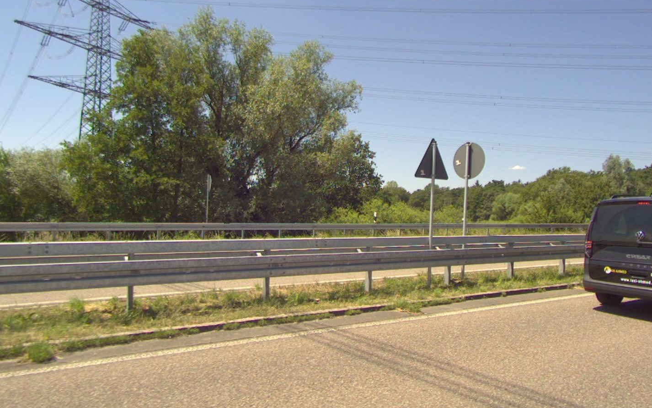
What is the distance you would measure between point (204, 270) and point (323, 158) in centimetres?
2663

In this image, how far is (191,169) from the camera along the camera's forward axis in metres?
31.6

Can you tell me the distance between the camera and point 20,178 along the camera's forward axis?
97.3 feet

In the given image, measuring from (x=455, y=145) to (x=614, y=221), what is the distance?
15.0ft

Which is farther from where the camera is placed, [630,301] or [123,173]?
[123,173]

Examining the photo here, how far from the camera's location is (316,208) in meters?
34.5

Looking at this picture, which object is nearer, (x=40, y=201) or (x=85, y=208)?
(x=85, y=208)

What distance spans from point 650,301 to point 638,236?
0.72 metres

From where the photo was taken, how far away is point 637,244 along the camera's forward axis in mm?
5449

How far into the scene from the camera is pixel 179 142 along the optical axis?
26132 millimetres

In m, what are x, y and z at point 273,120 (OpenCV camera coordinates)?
(-3.36, -5.12, 28.47)

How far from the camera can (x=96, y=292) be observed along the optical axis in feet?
24.3

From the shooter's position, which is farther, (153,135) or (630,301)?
(153,135)

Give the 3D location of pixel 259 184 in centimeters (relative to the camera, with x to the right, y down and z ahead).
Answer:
(-493, -136, 3283)

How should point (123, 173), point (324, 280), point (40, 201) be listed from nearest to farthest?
point (324, 280), point (123, 173), point (40, 201)

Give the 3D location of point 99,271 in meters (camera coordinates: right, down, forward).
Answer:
(-2.78, 0.79, 5.36)

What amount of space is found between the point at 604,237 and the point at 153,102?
1038 inches

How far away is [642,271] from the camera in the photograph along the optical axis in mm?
5416

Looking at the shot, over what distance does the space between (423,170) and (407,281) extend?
6.81ft

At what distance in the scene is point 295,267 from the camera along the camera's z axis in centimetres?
680

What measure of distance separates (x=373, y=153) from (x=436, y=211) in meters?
12.7

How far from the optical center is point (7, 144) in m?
31.0

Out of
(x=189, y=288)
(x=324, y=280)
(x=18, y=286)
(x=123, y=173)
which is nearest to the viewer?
(x=18, y=286)
